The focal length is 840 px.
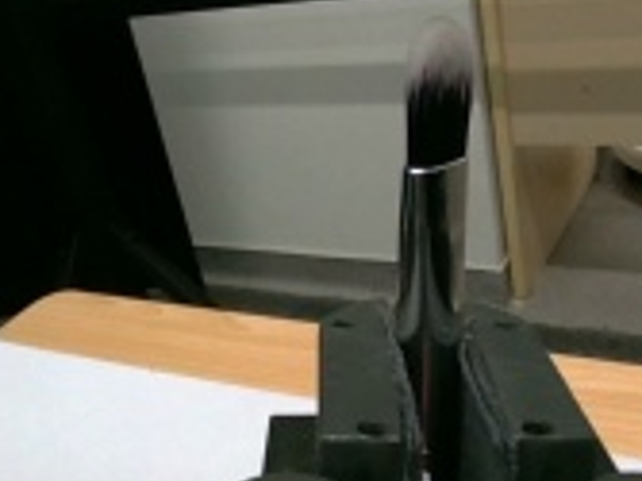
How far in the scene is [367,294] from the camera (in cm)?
174.8

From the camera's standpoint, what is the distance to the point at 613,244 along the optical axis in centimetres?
174.6

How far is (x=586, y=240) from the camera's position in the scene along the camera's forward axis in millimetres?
1782

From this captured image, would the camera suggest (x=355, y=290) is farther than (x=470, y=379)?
Yes

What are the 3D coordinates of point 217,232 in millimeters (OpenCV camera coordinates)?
(-230, -14, 1891)

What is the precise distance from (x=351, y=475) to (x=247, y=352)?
48.4 cm

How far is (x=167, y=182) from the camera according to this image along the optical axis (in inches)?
64.24

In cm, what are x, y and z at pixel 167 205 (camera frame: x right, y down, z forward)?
(-29.8, -6.5, 165.7)

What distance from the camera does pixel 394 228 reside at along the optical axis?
166.0 centimetres

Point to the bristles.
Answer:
[440,78]

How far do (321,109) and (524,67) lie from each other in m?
0.394

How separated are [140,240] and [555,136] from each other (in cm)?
81.5

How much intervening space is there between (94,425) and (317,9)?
1.165m

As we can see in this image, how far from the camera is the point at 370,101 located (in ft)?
5.103

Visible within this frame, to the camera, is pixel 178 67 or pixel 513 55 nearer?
pixel 513 55

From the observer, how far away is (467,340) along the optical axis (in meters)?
0.096

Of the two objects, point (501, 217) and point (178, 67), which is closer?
point (501, 217)

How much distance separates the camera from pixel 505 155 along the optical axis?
1491 millimetres
